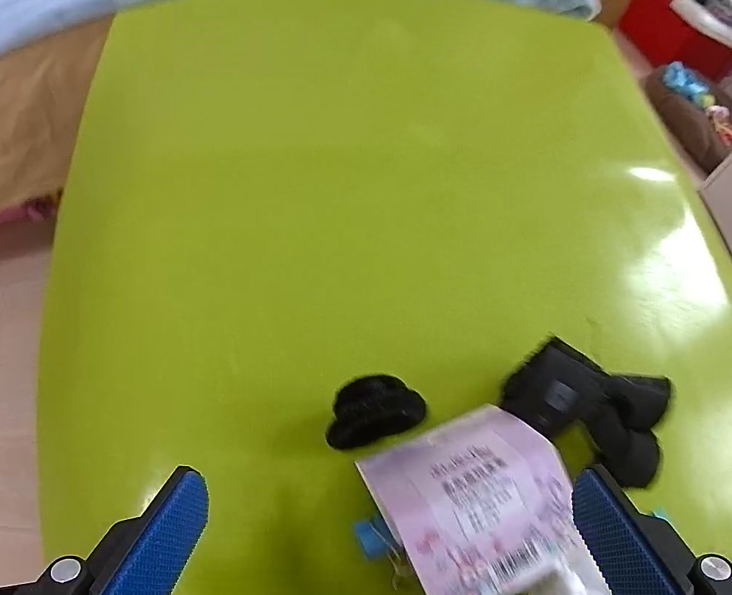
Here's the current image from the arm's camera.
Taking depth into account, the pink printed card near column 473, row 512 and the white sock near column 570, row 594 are 1.9 inches apart.
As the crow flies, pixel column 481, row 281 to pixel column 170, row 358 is 5.9 inches.
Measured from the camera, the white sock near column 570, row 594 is 4.6 inches away.
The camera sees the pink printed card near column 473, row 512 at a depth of 5.2 inches.
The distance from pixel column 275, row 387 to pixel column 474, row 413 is 3.3 inches.
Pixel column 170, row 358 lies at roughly 7.2 inches from the camera.
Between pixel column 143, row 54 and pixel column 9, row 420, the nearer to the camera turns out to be pixel column 143, row 54.
